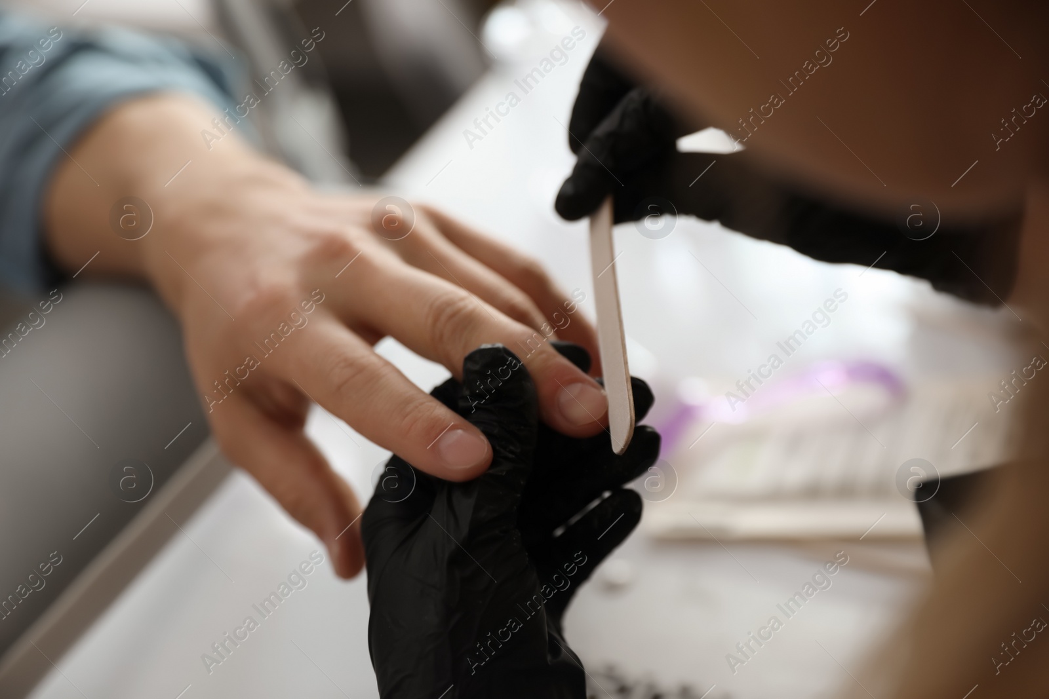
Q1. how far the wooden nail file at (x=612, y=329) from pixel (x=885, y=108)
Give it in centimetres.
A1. 11 cm

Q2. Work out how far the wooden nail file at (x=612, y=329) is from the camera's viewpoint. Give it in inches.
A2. 12 in

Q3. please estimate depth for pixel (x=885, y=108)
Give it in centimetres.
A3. 27 cm

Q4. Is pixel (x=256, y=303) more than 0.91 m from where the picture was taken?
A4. no

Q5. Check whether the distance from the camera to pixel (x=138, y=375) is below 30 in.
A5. yes

